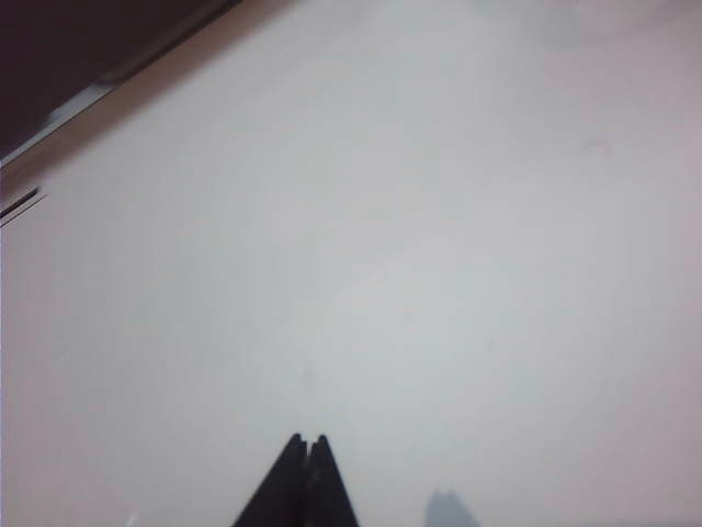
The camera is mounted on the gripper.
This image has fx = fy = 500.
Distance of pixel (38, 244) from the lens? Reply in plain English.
Along the camera's viewing axis, pixel (38, 244) is 434 mm out.
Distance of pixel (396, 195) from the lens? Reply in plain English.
Along the camera's viewing axis, pixel (396, 195) is 280 mm out.
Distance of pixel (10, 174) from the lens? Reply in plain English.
Along the camera's viewing axis, pixel (10, 174) is 571 mm out.
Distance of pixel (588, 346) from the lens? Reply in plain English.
Along the camera's viewing axis, pixel (588, 346) is 186 mm out.
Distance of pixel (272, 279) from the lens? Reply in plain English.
Along the camera's viewing axis, pixel (272, 279) is 282 mm out.
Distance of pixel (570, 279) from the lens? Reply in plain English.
Along the camera's viewing axis, pixel (570, 279) is 206 mm out.
